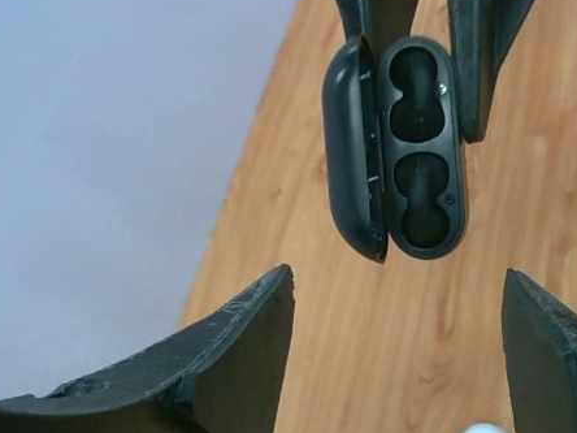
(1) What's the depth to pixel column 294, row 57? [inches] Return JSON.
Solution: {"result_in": 32.1}
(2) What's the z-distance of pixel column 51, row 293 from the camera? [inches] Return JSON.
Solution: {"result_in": 23.7}
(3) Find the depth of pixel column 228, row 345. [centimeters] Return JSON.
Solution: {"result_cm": 9.6}
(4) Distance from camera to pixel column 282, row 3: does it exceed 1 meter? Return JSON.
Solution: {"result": false}
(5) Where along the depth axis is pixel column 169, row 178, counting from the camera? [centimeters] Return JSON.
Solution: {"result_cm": 70.1}
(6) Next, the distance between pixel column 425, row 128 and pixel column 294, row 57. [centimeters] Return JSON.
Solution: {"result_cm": 68.4}
